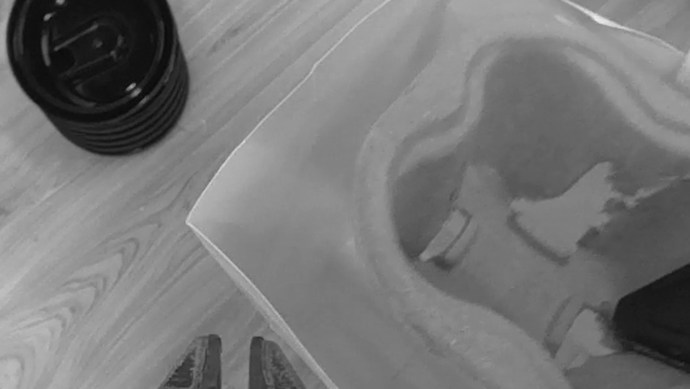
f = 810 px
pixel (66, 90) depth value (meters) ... 0.427
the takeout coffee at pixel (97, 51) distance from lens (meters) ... 0.432
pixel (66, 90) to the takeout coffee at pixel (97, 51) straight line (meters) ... 0.027
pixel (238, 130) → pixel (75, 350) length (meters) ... 0.168
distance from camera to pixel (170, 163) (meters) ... 0.496
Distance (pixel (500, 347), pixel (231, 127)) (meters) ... 0.353
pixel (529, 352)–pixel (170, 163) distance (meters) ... 0.357
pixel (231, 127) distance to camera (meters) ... 0.502
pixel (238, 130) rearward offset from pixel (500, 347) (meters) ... 0.330
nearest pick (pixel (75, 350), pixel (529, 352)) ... pixel (529, 352)
